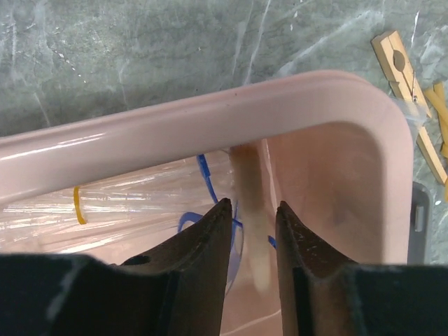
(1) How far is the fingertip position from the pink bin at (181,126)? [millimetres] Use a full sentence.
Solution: Measured from the fingertips, the pink bin at (181,126) is 86 millimetres away.
